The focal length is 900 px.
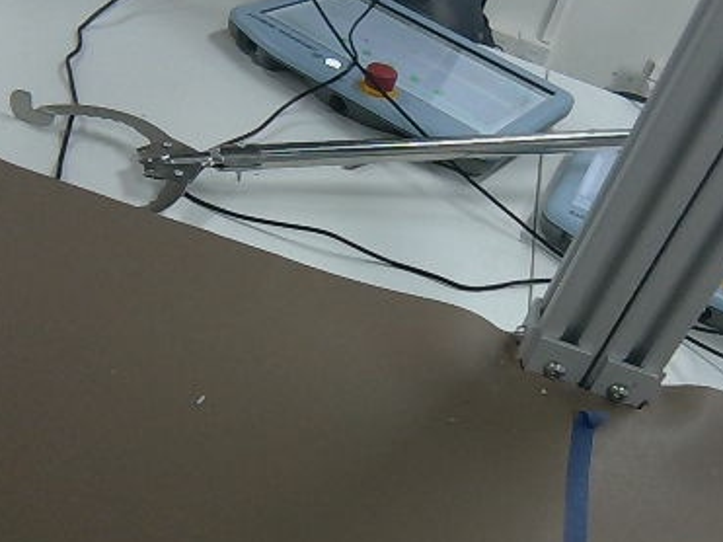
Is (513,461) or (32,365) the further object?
(513,461)

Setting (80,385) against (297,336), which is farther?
(297,336)

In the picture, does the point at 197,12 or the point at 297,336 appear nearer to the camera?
the point at 297,336

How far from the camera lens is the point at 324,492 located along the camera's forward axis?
0.340 meters

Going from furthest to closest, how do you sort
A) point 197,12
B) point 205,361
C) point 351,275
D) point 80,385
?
point 197,12 > point 351,275 > point 205,361 > point 80,385

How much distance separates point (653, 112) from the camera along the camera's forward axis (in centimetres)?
35.0

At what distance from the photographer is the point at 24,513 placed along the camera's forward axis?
0.300 meters

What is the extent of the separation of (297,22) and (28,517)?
2.179 feet

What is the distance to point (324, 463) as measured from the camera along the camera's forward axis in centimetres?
35.1

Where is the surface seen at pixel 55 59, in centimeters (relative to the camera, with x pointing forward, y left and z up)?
(75.9, 24.6, 17.0)

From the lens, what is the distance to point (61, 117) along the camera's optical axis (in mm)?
693

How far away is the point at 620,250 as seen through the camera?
381mm

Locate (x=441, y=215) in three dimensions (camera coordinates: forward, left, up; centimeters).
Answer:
(73.9, -6.5, 4.5)

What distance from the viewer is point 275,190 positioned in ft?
2.295

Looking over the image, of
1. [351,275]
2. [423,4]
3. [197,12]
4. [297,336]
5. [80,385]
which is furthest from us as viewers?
[423,4]

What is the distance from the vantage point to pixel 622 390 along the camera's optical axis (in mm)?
416

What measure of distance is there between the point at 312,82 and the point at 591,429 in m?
0.504

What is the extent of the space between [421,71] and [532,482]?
582 mm

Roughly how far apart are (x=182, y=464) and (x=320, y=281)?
13.6 centimetres

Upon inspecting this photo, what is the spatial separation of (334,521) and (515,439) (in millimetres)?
100

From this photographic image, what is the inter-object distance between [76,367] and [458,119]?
530mm

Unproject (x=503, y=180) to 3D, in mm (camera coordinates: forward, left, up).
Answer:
(817, -129, 82)

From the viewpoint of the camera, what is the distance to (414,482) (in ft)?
1.164
